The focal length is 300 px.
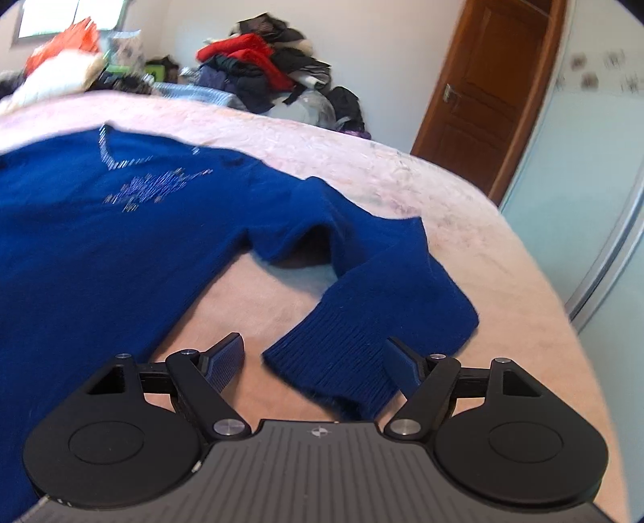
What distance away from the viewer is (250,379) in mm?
137

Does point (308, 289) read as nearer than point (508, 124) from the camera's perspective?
Yes

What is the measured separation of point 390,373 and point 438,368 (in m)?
0.041

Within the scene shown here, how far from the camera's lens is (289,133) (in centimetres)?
56.6

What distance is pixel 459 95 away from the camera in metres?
1.876

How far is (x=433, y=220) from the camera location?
366 millimetres

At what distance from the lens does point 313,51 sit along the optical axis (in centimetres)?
195.7

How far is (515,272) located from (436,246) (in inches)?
4.68

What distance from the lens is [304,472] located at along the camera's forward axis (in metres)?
0.043

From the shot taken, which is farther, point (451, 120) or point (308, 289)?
point (451, 120)

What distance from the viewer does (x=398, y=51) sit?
184.1cm

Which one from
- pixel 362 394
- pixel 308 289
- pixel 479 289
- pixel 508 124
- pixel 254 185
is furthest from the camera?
pixel 508 124

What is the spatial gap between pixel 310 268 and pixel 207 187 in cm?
14.6

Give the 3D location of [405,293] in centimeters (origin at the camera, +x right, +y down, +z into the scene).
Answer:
(5.9, 1.7, 19.7)

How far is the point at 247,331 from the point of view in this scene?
6.33 inches

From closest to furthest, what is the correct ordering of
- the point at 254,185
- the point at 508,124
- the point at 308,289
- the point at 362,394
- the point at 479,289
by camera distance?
the point at 362,394 → the point at 308,289 → the point at 479,289 → the point at 254,185 → the point at 508,124

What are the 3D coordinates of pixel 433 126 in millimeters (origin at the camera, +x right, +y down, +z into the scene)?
(914, -1124, 2063)

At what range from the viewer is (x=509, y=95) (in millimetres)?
1745

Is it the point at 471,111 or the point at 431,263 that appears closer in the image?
the point at 431,263

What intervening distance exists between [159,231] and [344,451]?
8.20 inches

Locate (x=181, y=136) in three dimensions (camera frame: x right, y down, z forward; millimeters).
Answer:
(-222, -212, 415)

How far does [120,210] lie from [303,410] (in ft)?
0.708

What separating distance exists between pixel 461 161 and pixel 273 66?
5.345ft
